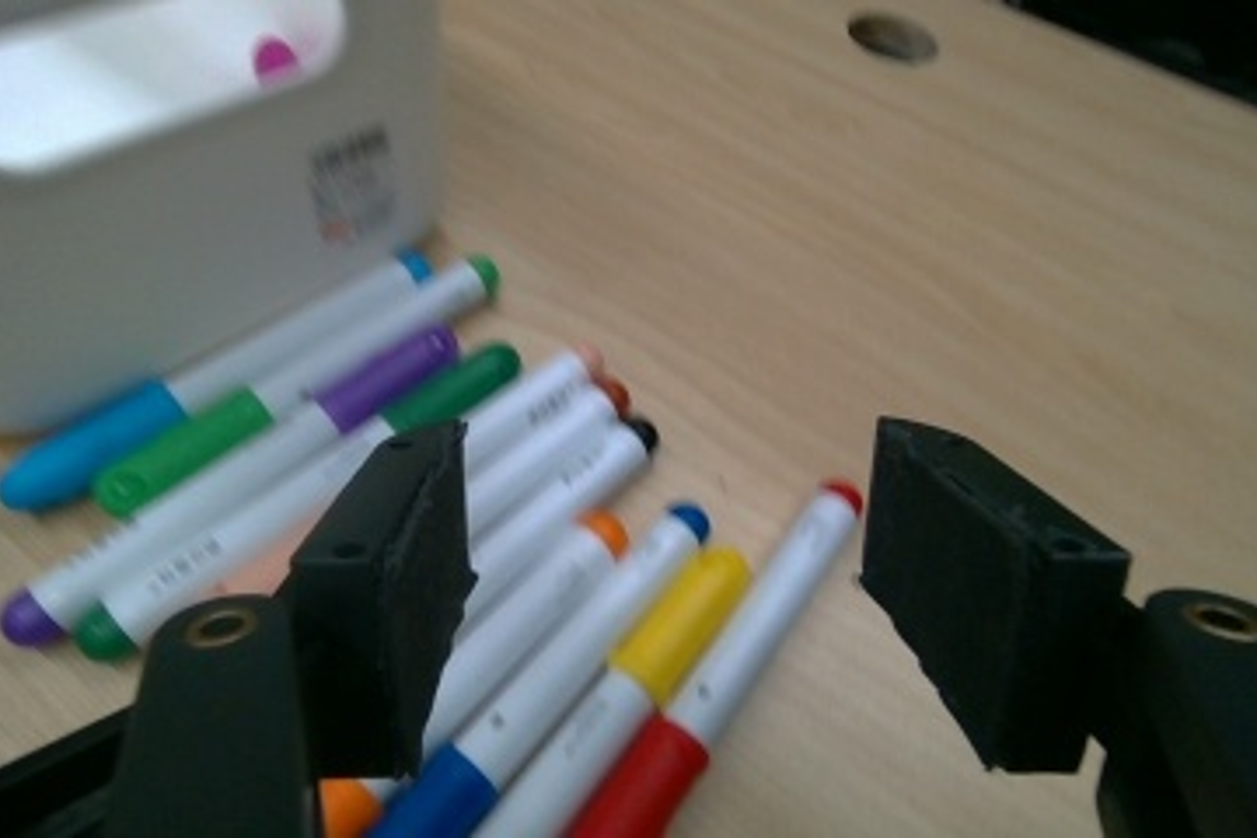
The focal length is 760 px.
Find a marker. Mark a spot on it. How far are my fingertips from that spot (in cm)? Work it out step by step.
Where the fingertips would meet: at (663, 463), depth: about 11.2 cm
Marker: at (50, 473), depth: about 19.5 cm
Forward = object depth - fingertip depth = 19.5 - 11.2 = 8.3 cm
Right of the fingertips: about -15.2 cm
Down from the fingertips: about 0.8 cm
Total distance = sqrt(forward^2 + right^2 + down^2) = sqrt(8.3^2 + (-15.2)^2 + 0.8^2) = 17.3 cm
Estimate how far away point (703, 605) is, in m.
0.196
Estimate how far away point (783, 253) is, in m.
0.294
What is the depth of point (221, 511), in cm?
19.7
